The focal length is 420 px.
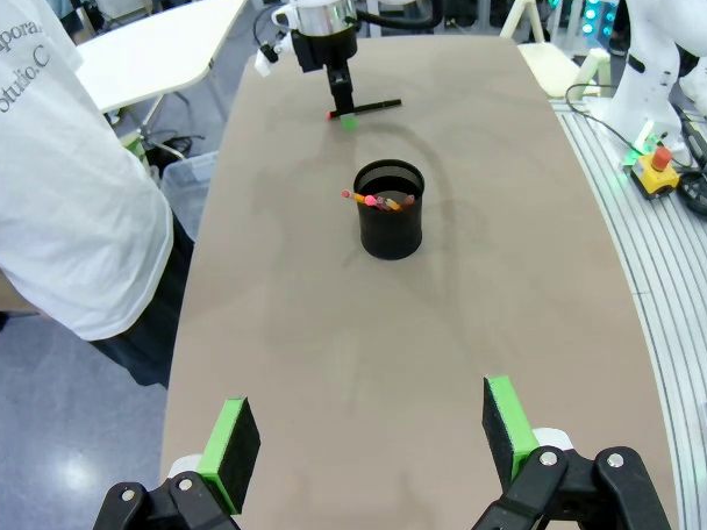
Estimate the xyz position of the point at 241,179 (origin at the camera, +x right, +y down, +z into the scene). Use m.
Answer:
(-0.180, -0.138, 0.652)

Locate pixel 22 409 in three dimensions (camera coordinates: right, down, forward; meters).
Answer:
(-1.544, 0.649, 1.437)

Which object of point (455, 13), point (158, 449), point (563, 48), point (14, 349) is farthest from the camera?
point (455, 13)

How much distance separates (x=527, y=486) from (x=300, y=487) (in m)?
0.383

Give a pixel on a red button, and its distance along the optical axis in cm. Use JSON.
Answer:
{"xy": [659, 165], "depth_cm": 66.0}

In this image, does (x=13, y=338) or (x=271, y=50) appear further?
(x=13, y=338)

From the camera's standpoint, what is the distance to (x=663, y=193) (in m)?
0.696

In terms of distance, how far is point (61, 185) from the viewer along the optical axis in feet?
1.533

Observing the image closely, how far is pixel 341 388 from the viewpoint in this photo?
18.02 inches

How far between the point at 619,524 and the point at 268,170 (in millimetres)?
654

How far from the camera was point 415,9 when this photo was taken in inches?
88.04

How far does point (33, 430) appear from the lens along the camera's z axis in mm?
1384

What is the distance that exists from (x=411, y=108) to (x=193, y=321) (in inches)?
19.68

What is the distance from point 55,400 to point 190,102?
1.960 meters

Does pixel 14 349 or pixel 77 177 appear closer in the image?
pixel 77 177

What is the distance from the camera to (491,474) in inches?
15.21

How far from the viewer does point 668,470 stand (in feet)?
1.137

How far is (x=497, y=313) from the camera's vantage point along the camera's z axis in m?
0.485
